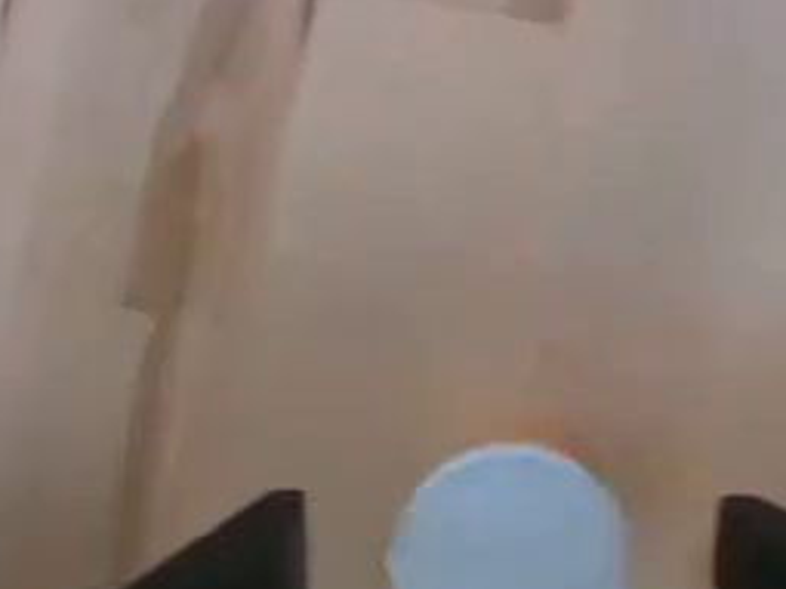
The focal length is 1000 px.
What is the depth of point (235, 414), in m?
0.18
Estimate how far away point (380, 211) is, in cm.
17.6
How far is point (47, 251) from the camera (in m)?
0.18
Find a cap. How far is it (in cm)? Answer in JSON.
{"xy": [507, 556], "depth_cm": 11.5}
